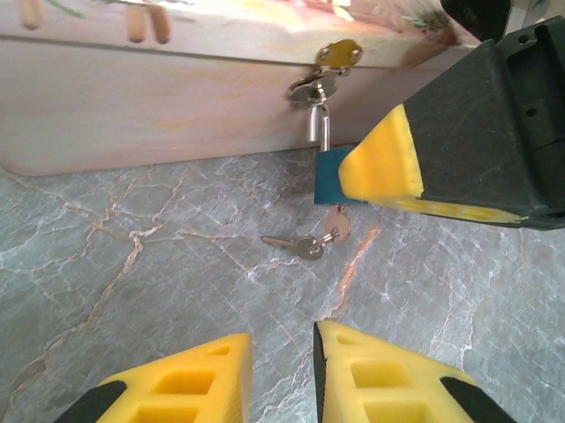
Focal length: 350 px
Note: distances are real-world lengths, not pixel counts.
est. distance the point at (227, 309) to the point at (173, 358): 8 cm
distance from the point at (536, 225) to the point at (548, 257): 20 cm
the point at (173, 358)/the point at (227, 309) farther from lens: the point at (227, 309)
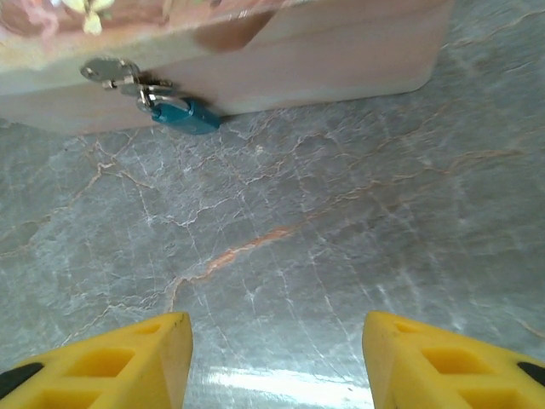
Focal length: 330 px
est. distance the point at (71, 175) to the point at (115, 68): 14 cm
distance from the point at (417, 131) to the point at (394, 239): 5 cm
the point at (394, 239)/the point at (71, 175) farther from lens: the point at (71, 175)
